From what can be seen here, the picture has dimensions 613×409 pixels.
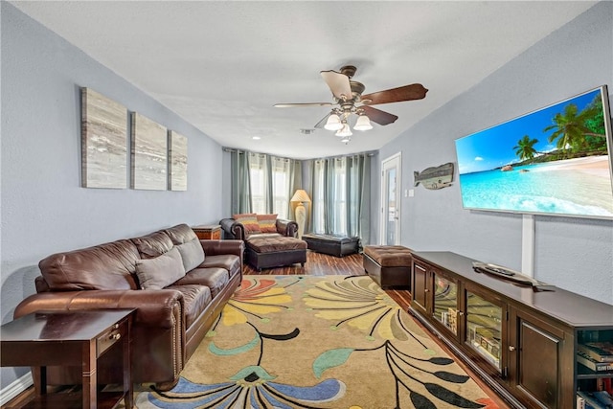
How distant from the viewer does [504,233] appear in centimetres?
238

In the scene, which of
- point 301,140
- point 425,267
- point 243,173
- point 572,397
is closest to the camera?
point 572,397

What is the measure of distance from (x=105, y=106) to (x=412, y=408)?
10.8 ft

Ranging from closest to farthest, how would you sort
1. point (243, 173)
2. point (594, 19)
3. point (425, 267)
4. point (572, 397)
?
point (572, 397)
point (594, 19)
point (425, 267)
point (243, 173)

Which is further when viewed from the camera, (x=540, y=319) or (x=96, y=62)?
(x=96, y=62)

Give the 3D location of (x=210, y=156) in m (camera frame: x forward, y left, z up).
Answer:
(5.37, 1.88, 0.93)

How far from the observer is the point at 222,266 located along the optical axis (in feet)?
10.5

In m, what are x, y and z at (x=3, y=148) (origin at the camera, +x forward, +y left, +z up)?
(1.67, 1.84, 0.34)

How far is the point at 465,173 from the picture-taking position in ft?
9.01

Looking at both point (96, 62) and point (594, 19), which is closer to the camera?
point (594, 19)

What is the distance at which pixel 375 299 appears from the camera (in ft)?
11.4

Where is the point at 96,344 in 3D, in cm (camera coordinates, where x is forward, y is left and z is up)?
(133, 101, -67)

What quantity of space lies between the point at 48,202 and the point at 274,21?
2016mm

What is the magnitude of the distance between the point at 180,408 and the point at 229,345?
719mm

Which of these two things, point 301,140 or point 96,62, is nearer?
point 96,62

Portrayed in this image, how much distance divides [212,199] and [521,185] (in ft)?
16.2

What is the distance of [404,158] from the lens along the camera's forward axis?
476 centimetres

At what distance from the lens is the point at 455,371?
2.01 m

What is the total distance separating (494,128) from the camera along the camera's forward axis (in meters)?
2.31

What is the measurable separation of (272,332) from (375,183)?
4.66 m

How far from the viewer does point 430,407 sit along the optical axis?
5.45ft

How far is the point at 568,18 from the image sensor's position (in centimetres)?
179

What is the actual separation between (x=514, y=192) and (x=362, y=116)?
1398 mm
